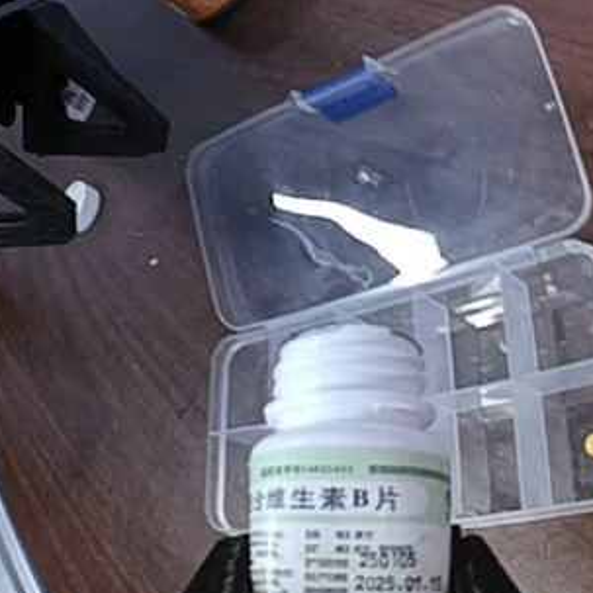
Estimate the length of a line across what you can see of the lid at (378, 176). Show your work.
True span ≈ 6.6 cm
Opposite edges: (342, 77), (418, 283)
Span in the image = √((418 - 342)² + (283 - 77)²) = 220 px
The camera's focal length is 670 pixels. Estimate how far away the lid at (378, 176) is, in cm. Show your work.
Distance = focal length × true span / span in the image = 670 × 6.6 / 220 = 20.1 cm
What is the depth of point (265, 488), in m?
0.083
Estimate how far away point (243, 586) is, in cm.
8.0
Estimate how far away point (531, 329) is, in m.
0.156
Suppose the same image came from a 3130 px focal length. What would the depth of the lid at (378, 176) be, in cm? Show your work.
Distance = focal length × true span / span in the image = 3130 × 6.6 / 220 = 93.9 cm
